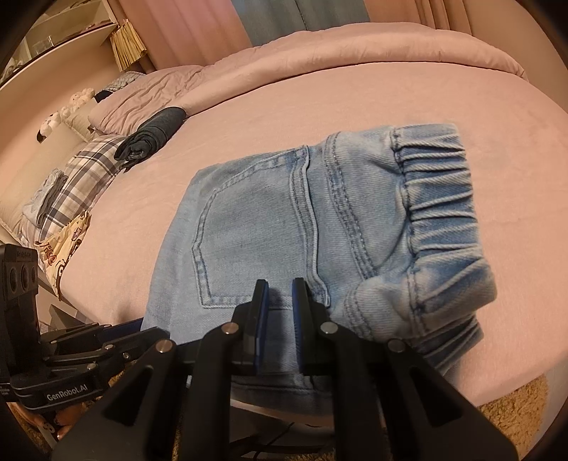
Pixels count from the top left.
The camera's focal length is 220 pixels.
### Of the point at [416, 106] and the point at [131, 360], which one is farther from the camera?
point at [416, 106]

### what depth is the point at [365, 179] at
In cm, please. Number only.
10.2

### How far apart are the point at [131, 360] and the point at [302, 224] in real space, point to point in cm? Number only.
14.5

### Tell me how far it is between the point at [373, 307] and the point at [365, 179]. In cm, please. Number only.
6.2

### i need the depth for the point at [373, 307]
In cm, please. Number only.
8.9

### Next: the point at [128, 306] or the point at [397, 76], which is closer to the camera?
point at [128, 306]

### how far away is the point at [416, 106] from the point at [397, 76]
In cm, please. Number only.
18.6

